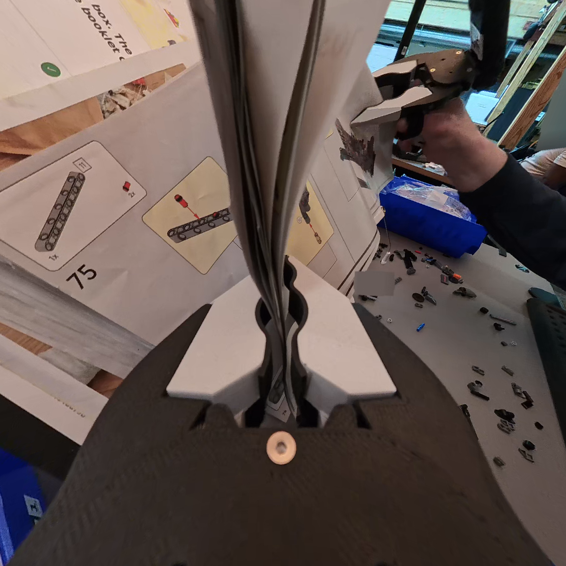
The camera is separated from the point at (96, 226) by 10.7 cm.
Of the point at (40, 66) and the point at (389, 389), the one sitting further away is the point at (40, 66).
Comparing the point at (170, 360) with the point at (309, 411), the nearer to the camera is the point at (170, 360).
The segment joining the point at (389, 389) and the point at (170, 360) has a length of 6.3 cm.
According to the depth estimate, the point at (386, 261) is 57.2 cm from the camera.
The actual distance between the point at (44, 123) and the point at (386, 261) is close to 58.7 cm.
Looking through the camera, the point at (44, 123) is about 10.5 cm away.
